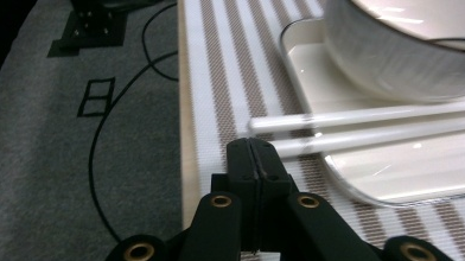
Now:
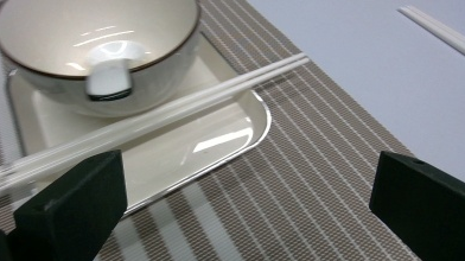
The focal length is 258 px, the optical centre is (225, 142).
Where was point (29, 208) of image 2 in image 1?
on the gripper
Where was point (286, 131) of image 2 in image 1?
out of view
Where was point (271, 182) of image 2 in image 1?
out of view
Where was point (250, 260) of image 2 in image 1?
out of view
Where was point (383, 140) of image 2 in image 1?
out of view
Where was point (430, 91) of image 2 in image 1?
out of view
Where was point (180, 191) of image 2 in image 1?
[447, 199]
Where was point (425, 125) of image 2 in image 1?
out of view
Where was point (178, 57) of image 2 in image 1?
out of view
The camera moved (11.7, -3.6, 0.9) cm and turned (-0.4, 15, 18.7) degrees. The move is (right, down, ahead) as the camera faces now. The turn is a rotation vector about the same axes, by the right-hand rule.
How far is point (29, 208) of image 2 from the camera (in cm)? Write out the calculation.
Same point in image 1: it moves with the camera, so can't triangulate
Depth by eye ~ 5.6 cm
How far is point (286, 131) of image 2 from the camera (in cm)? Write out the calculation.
Same point in image 1: out of view, so can't triangulate
Depth by eye ~ 19.7 cm
